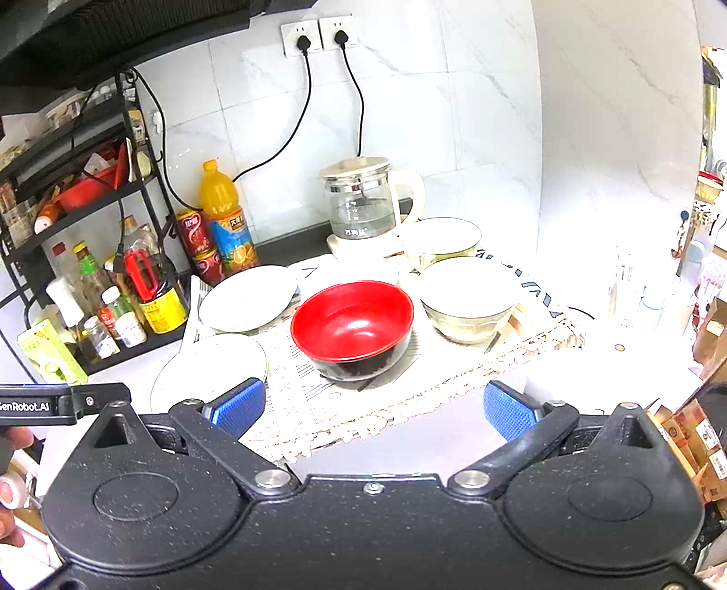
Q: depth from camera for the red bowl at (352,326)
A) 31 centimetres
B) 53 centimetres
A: B) 53 centimetres
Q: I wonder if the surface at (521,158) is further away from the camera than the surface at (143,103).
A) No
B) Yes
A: B) Yes
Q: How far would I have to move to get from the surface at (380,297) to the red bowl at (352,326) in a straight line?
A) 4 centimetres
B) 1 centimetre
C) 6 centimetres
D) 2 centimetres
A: C) 6 centimetres
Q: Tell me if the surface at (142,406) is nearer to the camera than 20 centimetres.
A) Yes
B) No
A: B) No
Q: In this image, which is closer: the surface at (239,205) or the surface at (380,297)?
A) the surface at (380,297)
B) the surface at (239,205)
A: A) the surface at (380,297)
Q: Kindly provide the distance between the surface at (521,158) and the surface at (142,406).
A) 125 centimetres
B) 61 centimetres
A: A) 125 centimetres
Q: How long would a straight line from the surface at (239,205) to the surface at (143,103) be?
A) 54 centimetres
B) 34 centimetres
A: B) 34 centimetres
